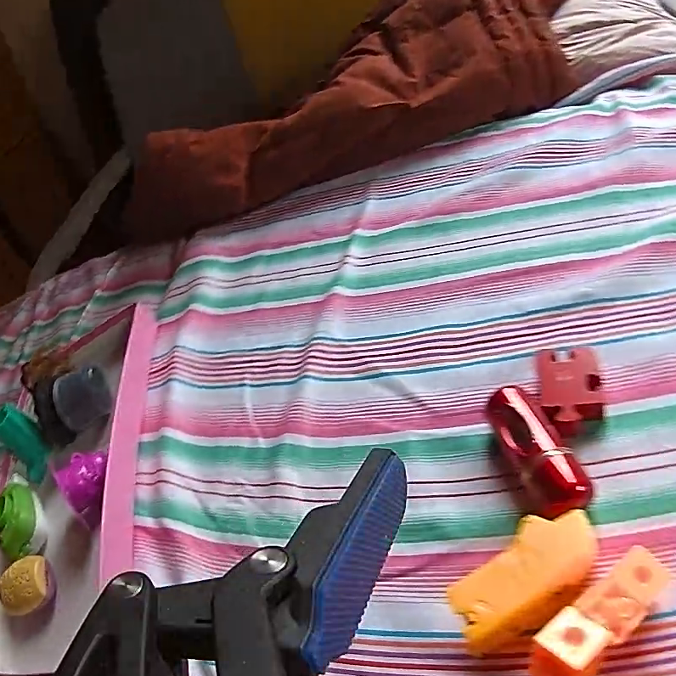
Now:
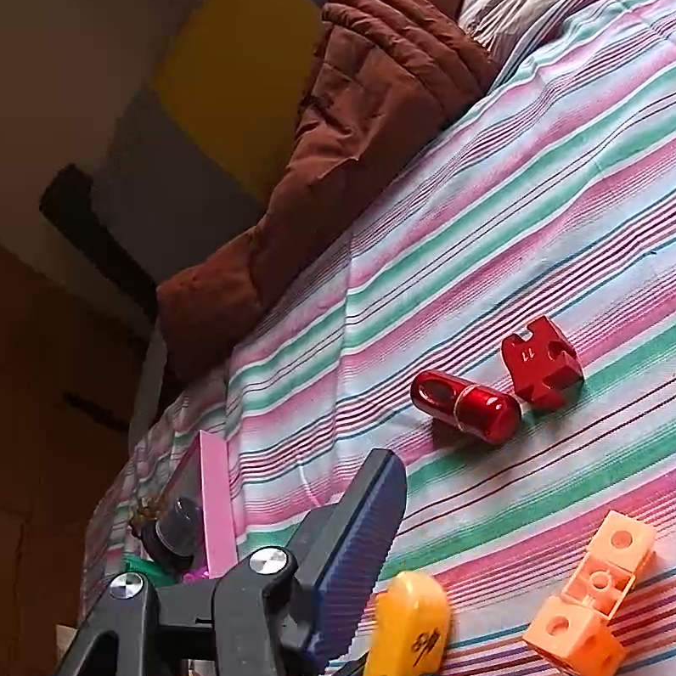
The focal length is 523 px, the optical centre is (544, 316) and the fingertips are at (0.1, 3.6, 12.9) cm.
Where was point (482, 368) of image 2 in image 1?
[498, 367]
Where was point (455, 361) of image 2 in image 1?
[468, 348]
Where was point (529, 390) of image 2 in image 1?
[555, 410]
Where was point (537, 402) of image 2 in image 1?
[562, 424]
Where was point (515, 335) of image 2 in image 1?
[549, 350]
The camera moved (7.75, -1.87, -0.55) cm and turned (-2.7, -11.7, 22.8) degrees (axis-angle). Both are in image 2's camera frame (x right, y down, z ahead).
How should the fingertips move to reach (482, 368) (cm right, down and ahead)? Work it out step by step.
Same point in image 1: (498, 367)
Lens distortion: small
With the camera's turn undone = (498, 367) rotated by (2.7, 11.7, -22.8) degrees = (621, 336)
Shift in x = 621 - 482 = 139 px
Pixels from centre = 621 - 544 = 77 px
Depth = (focal length * move right - pixels from centre * move ahead) / shift = (523 * 7.75 - 77 * (-0.55)) / 139 = (4053.25 - (-42.35)) / 139 = 4095.6 / 139 = 29.5 cm
Right of the camera = (x - centre x) * depth / focal length = (482 - 544) * 29.5 / 523 = -3.5 cm
Down from the camera = (y - centre y) * depth / focal length = (368 - 316) * 29.5 / 523 = 2.9 cm
Offset = (right, down, depth) - fingertips = (-3.5, 2.9, 29.5) - (0.1, 3.6, 12.9) = (-3.6, -0.7, 16.6) cm
Between the fingers? no
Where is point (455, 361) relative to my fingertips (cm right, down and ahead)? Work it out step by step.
Same point in image 1: (468, 348)
Lens distortion: small
With the camera's turn undone = (468, 348) rotated by (2.7, 11.7, -22.8) degrees = (586, 330)
Shift in x = 586 - 455 = 131 px
Pixels from centre = 586 - 544 = 42 px
Depth = (focal length * move right - pixels from centre * move ahead) / shift = (523 * 7.75 - 42 * (-0.55)) / 131 = (4053.25 - (-23.1)) / 131 = 4076.35 / 131 = 31.1 cm
Right of the camera = (x - centre x) * depth / focal length = (455 - 544) * 31.1 / 523 = -5.3 cm
Down from the camera = (y - centre y) * depth / focal length = (361 - 316) * 31.1 / 523 = 2.7 cm
Offset = (right, down, depth) - fingertips = (-5.3, 2.7, 31.1) - (0.1, 3.6, 12.9) = (-5.4, -0.9, 18.2) cm
Between the fingers? no
